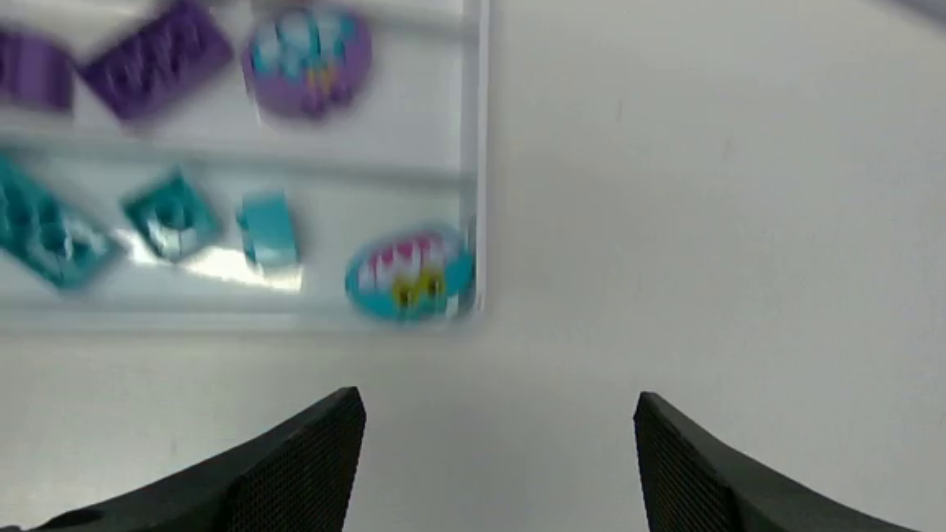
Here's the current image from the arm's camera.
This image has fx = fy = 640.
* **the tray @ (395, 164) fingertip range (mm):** 227
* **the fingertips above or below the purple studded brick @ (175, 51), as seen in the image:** below
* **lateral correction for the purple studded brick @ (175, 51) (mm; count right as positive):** -157
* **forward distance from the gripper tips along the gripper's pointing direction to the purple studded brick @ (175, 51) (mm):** 201
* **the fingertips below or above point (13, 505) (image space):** above
